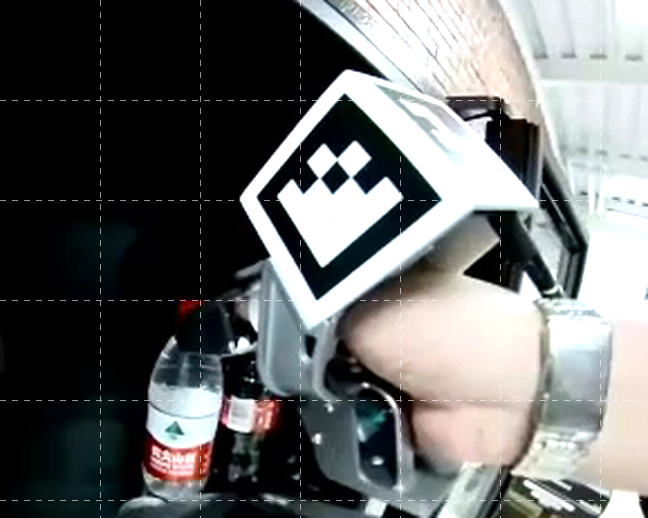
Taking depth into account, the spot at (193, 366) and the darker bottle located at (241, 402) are 5.6 cm apart.
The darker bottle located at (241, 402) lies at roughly 26.0 cm from the camera.
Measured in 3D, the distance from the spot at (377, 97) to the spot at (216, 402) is 23.6 cm.
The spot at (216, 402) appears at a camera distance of 24.3 cm.
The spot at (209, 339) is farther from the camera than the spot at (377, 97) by 6.1 cm.
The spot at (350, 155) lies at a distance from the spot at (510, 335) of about 7.4 cm.
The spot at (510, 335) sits 10.5 cm from the camera.
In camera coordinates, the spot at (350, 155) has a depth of 10.9 cm.
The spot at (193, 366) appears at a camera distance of 23.3 cm.
